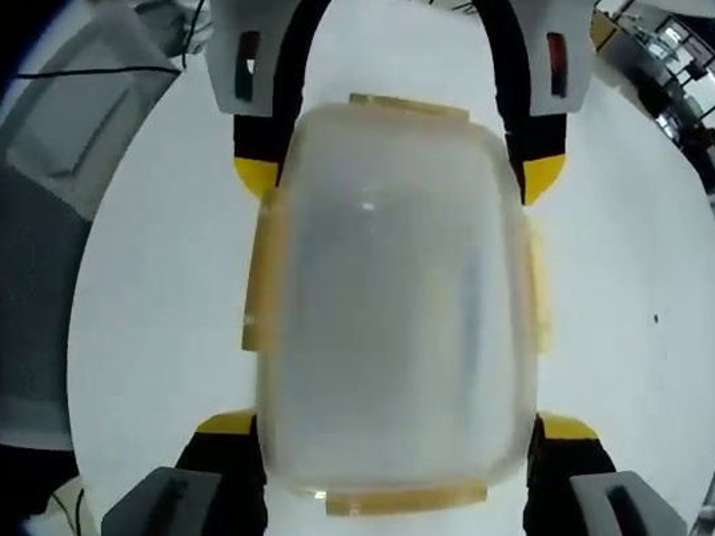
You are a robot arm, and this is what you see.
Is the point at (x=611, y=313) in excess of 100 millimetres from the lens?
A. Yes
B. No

A.

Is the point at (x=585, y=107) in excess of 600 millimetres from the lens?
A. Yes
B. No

B.

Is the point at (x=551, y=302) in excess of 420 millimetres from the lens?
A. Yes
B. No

B.

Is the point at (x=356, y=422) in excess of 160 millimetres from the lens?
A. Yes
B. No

B.

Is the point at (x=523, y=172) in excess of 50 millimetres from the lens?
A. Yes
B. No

A.

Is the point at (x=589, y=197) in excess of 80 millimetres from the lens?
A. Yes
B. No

A.

